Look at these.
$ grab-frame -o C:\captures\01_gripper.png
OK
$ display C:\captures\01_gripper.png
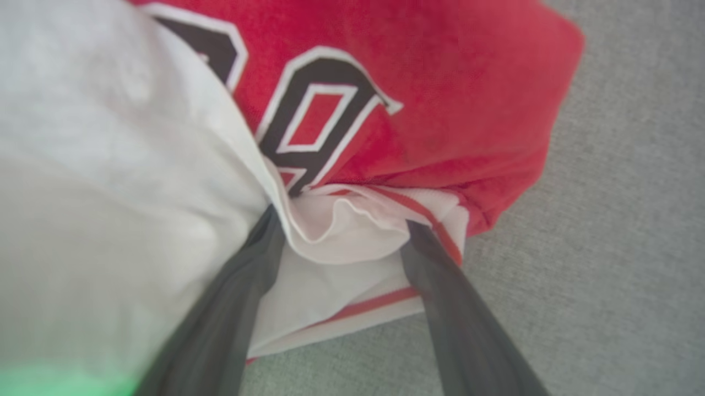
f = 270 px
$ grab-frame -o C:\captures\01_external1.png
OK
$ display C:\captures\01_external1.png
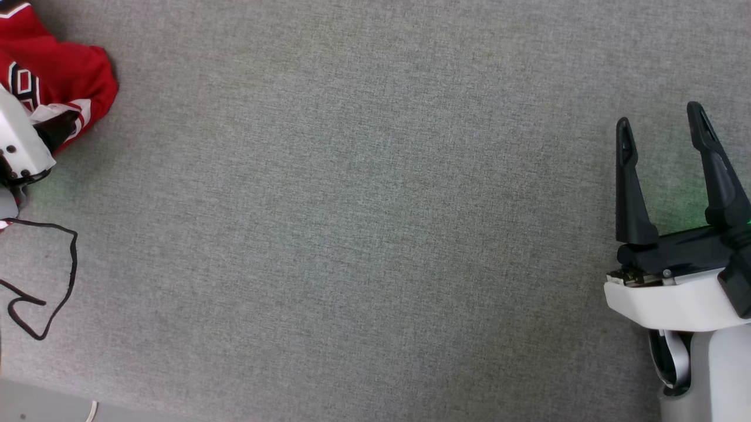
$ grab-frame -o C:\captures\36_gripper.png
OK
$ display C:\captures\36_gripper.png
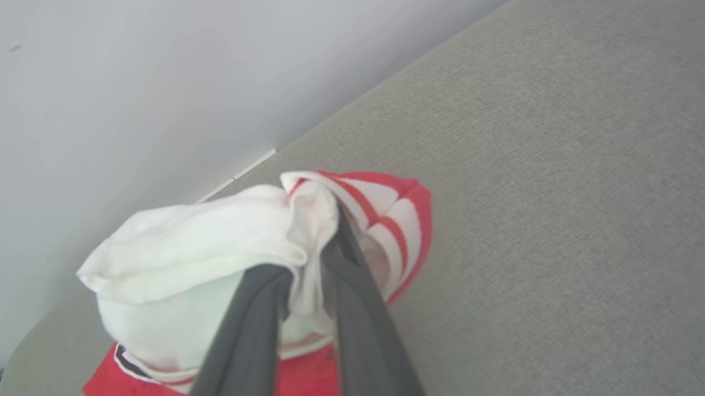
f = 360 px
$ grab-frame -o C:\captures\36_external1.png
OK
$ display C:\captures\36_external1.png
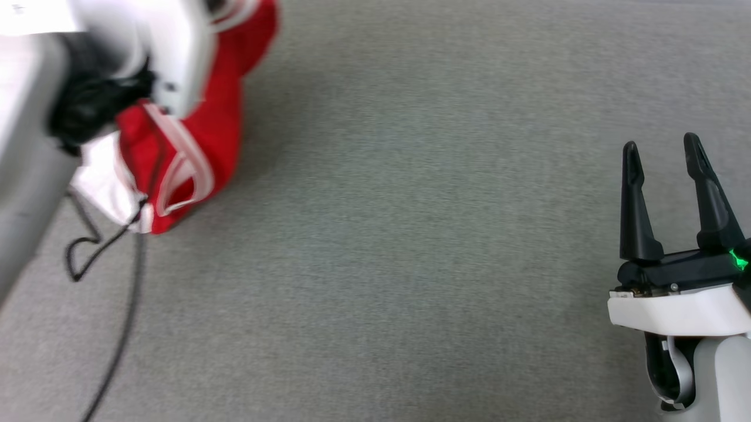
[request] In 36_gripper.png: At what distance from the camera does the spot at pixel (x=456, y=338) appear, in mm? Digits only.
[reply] 264
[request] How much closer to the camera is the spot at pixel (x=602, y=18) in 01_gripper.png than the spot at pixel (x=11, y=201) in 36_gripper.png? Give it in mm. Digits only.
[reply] 311
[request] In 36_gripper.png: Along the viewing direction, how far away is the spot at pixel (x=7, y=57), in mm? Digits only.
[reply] 283
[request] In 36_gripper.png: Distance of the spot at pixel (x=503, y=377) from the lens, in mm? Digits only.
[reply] 251
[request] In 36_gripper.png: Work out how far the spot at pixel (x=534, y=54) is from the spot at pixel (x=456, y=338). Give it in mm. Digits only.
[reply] 285
